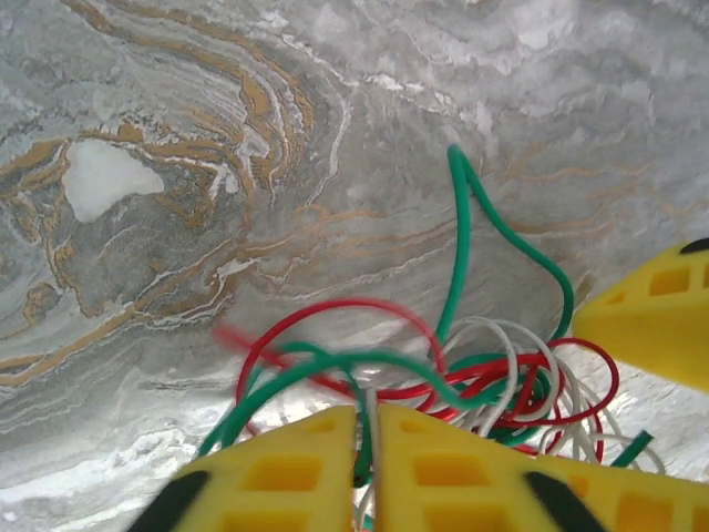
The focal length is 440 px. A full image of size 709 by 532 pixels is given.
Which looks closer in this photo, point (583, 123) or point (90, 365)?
point (90, 365)

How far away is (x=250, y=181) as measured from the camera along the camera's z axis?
4.48 inches

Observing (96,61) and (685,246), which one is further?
(685,246)

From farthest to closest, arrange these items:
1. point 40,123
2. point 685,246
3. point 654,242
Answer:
point 654,242 → point 685,246 → point 40,123

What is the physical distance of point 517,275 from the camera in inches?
5.62

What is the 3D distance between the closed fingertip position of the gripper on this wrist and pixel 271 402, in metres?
0.042

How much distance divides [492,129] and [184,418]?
122 millimetres

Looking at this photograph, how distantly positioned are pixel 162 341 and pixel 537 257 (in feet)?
0.384

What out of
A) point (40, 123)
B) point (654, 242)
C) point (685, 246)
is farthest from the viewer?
point (654, 242)

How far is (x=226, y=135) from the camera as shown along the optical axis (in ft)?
0.361

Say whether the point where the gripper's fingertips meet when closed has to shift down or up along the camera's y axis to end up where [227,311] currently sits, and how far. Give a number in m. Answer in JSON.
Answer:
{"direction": "up", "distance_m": 0.023}

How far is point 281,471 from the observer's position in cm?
7.2

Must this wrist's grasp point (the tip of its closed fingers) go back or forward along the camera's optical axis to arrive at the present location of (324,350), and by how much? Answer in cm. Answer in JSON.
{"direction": "forward", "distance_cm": 3.4}

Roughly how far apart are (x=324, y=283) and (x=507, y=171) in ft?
0.221

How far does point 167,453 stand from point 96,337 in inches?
1.48

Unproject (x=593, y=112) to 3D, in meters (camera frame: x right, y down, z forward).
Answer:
(0.077, -0.051, 0.141)

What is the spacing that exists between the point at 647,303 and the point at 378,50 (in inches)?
4.03

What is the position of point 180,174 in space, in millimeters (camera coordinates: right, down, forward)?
(-45, -23, 108)

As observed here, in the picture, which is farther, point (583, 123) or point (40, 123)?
point (583, 123)

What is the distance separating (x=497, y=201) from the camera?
13.6cm

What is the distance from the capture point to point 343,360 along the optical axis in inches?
4.91

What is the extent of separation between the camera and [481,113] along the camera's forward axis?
0.130 metres

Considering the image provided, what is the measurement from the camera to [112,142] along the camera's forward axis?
0.338 feet

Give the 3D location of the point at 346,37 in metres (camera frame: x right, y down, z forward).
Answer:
(-0.004, -0.061, 0.115)

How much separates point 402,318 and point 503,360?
3.4 centimetres

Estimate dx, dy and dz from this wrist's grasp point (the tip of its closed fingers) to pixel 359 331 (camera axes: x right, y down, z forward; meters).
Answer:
(-0.001, -0.016, 0.037)

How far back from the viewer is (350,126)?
0.119 metres
